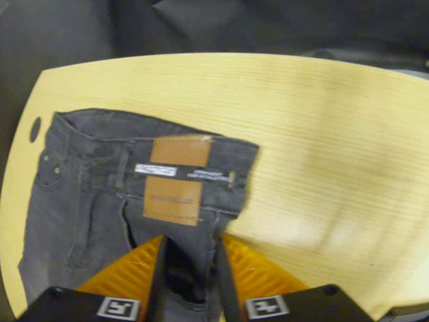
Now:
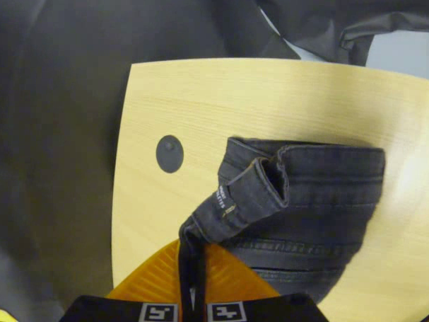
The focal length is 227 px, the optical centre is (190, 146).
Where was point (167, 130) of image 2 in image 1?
[41, 114]
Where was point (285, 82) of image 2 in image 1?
[94, 74]
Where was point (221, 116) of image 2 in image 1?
[61, 100]
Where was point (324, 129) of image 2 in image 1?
[99, 100]
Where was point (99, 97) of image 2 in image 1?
[12, 88]
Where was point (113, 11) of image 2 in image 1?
[40, 29]
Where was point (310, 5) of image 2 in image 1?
[224, 40]
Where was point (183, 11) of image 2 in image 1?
[94, 35]
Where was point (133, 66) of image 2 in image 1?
[43, 71]
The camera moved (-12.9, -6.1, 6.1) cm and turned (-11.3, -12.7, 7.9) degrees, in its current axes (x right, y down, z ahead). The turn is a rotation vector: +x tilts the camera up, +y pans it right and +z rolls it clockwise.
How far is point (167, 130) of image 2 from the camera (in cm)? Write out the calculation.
Match in image 1: (41, 114)
Lens distortion: too large to triangulate
Depth ≈ 22.1 cm
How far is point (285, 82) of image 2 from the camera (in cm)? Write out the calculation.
Match in image 1: (94, 74)
Lens distortion: too large to triangulate
Depth ≈ 14.1 cm
